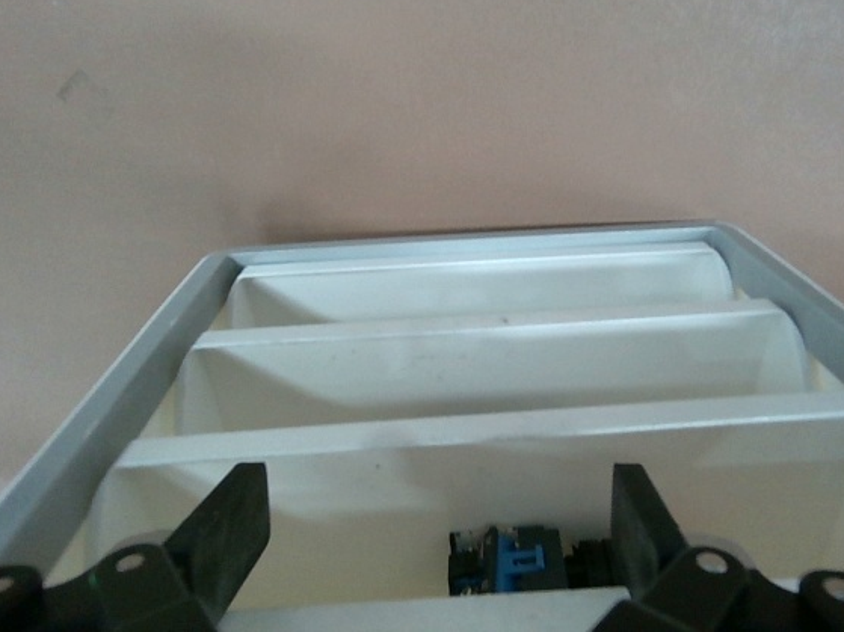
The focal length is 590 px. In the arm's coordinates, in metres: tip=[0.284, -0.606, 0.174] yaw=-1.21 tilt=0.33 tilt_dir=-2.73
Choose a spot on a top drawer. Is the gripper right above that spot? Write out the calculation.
Top drawer: pixel (428, 489)
Where the gripper would land: (442, 444)
Offset right in the picture ≈ -0.006 m
Offset up in the picture ≈ -0.021 m
Picture right, in the arm's axes = (cos(yaw), sin(yaw)) = (cos(-1.21), sin(-1.21)) = (0.353, -0.936)
Picture up, in the arm's axes = (-sin(yaw), cos(yaw)) = (0.936, 0.353)
Move = offset right × picture right + offset up × picture up = -0.006 × (0.353, -0.936) + (-0.021) × (0.936, 0.353) = (-0.022, -0.002) m
Goal = tip + move = (0.284, -0.606) + (-0.022, -0.002) = (0.262, -0.608) m
Length of the move = √((-0.022)² + (-0.002)²) = 0.022 m
Lined up (within 0.02 m)? 0.022 ≥ 0.02, so no
